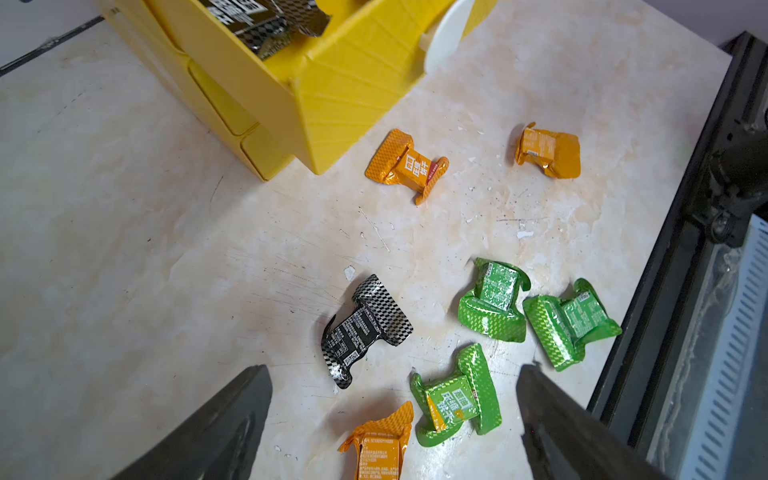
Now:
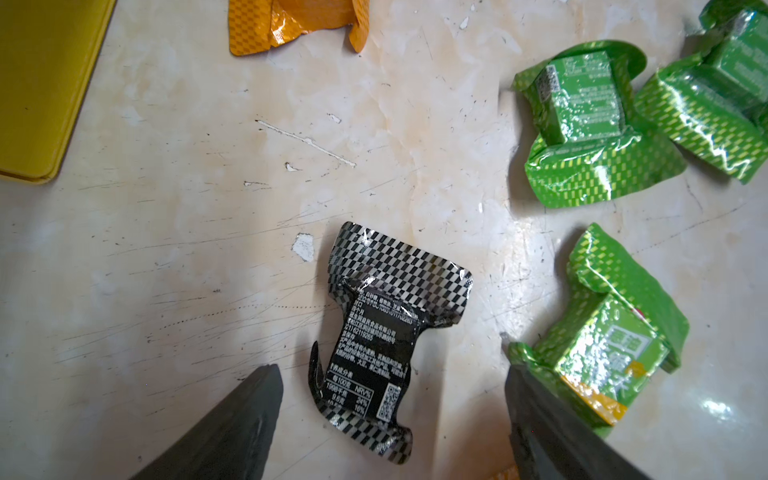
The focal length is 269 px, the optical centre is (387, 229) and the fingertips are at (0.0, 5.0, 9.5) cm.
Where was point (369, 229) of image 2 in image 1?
[380, 283]
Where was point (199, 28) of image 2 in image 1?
[357, 155]
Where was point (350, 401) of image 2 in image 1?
[336, 347]
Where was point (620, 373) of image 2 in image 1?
[451, 411]
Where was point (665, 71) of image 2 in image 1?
[544, 297]
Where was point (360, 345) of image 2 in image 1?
[353, 327]
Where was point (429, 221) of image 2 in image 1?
[407, 296]
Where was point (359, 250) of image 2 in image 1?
[372, 289]
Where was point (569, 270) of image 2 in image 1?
[457, 357]
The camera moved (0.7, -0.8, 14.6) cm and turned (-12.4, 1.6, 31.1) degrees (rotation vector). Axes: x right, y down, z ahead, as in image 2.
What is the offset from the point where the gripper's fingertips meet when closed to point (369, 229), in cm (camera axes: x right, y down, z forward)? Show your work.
Match in image 1: (380, 283)
Lens distortion: small, but non-square pixels can throw off triangulation
Depth: about 12.9 cm
Right of the camera = (x - centre x) * depth / focal length = (369 - 387) * 12.9 / 269 = -0.9 cm
Down from the camera = (y - centre y) * depth / focal length = (229 - 229) * 12.9 / 269 = 0.0 cm
From the fingertips = (right, down, depth) - fingertips = (-0.9, 0.0, 12.9) - (0.0, 5.0, 9.5) = (-0.9, -5.0, 3.4) cm
Is that point where the fingertips would close? no
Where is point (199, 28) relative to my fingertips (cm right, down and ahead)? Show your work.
Match in image 1: (357, 155)
Lens distortion: small, but non-square pixels can throw off triangulation
Depth: about 15.1 cm
Right of the camera: about -10.6 cm
Down from the camera: about -10.6 cm
From the fingertips = (right, down, depth) - fingertips = (-10.6, -10.6, 15.1) - (0.0, 5.0, 9.5) = (-10.6, -15.6, 5.6) cm
Is that point where the fingertips would close? no
